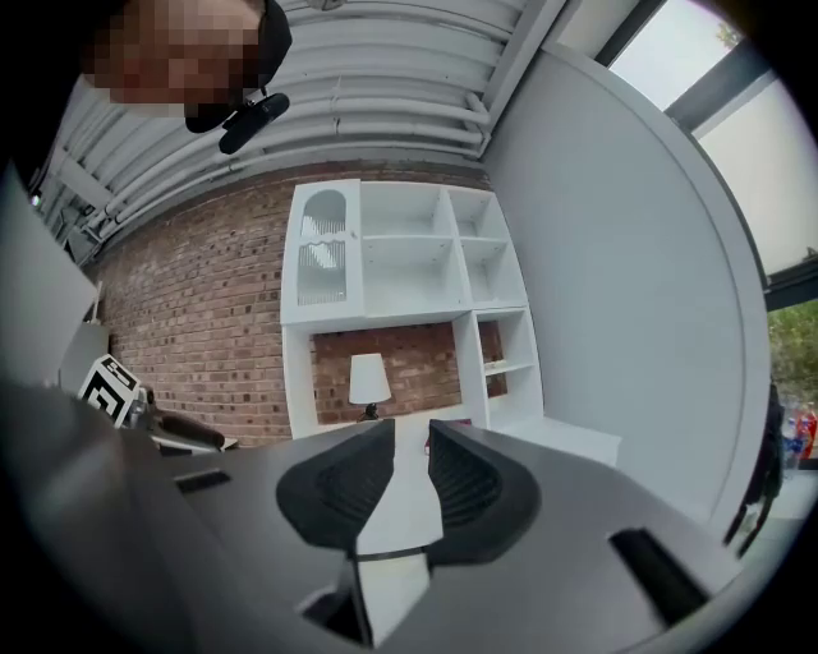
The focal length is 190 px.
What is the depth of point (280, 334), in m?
0.888
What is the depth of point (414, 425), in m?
0.849
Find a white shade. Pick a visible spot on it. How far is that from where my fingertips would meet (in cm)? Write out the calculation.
Where the fingertips would meet: at (400, 416), depth: about 10.7 cm
White shade: at (367, 376), depth: about 67.3 cm
Forward = object depth - fingertip depth = 67.3 - 10.7 = 56.6 cm
Right of the fingertips: about -15.4 cm
Down from the fingertips: about 12.8 cm
Total distance = sqrt(forward^2 + right^2 + down^2) = sqrt(56.6^2 + (-15.4)^2 + 12.8^2) = 60.0 cm
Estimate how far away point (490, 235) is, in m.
0.970
